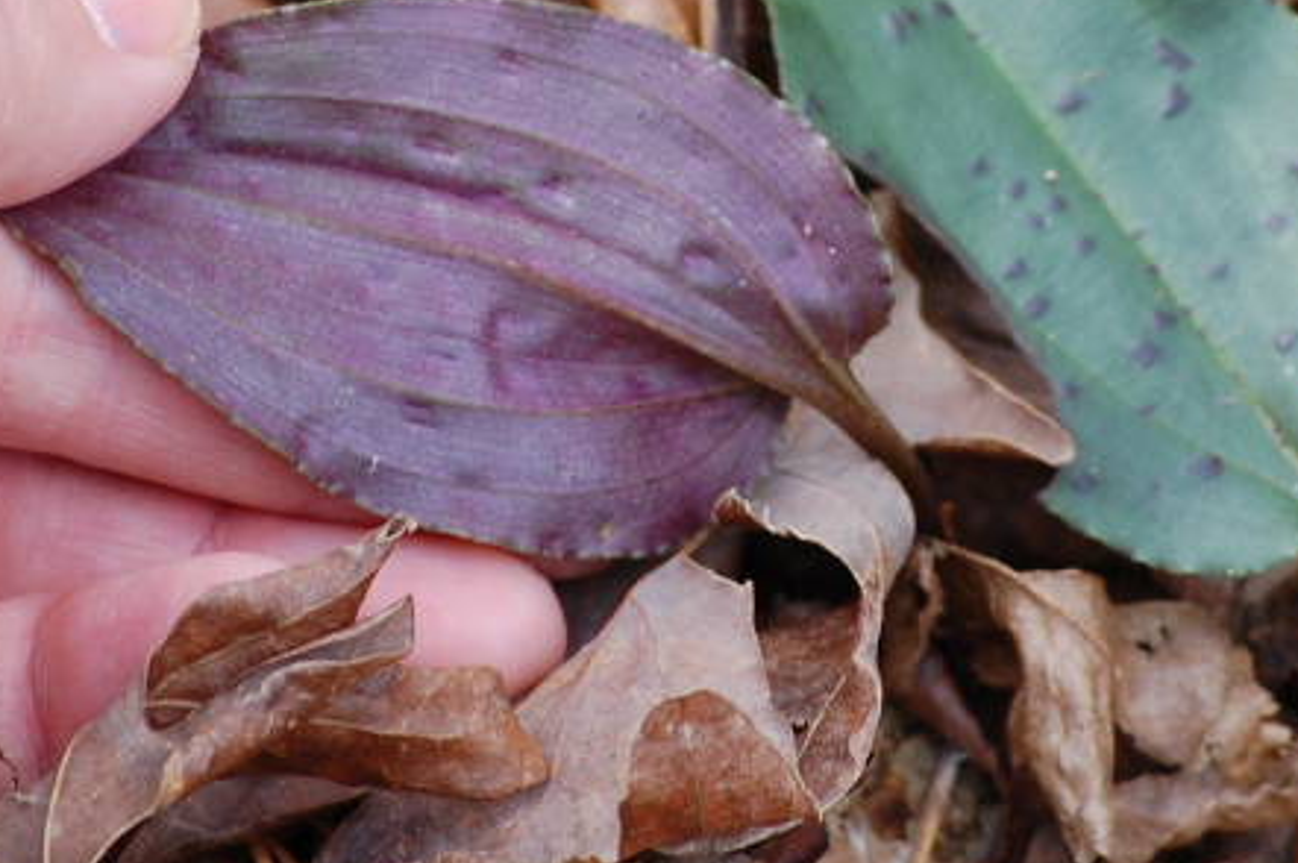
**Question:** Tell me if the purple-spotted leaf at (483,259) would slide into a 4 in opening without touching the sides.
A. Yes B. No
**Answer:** A

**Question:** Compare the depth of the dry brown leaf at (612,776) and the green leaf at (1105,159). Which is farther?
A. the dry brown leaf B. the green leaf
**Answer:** B

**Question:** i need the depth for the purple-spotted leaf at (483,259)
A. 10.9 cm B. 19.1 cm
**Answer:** B

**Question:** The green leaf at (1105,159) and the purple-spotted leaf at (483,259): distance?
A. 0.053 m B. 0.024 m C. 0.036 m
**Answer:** A

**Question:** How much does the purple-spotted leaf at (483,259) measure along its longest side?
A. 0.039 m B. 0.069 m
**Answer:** B

